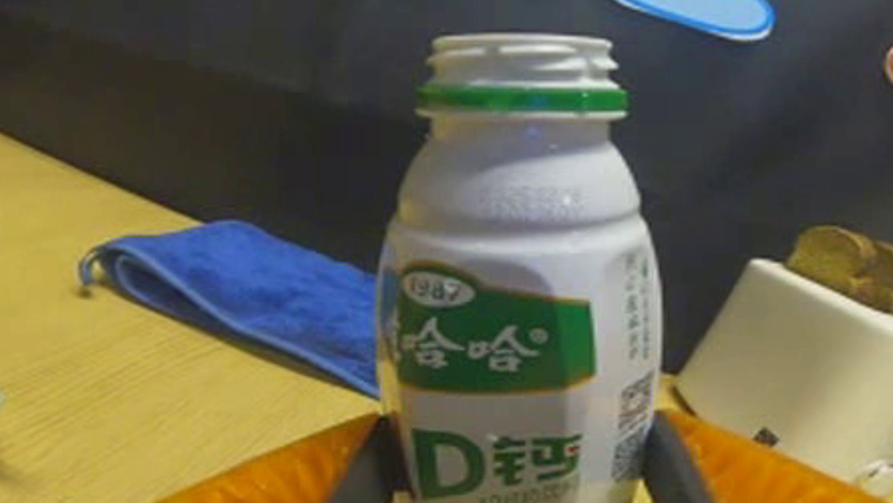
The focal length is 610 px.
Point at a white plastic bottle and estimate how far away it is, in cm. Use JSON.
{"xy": [517, 266], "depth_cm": 10.5}
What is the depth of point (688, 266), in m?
0.509
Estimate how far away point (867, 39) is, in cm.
43.7
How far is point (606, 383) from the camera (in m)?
0.113
